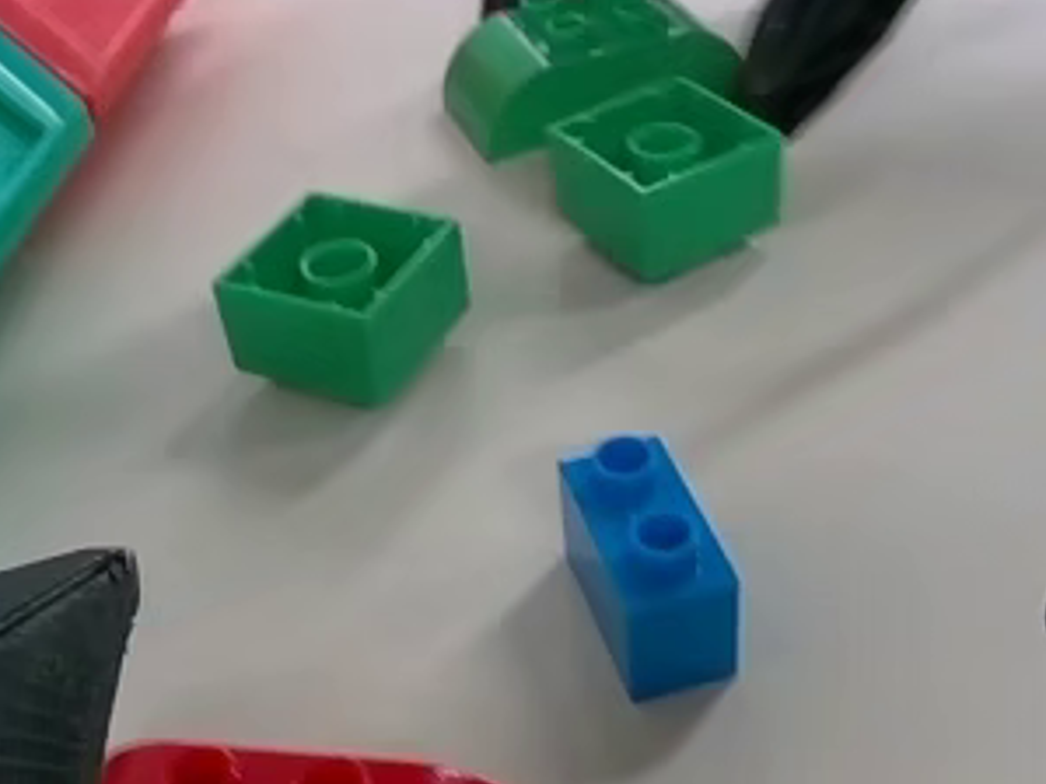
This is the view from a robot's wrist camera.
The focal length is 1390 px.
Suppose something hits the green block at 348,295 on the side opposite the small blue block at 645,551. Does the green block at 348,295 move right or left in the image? right
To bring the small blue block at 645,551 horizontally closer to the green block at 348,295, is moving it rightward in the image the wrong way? yes
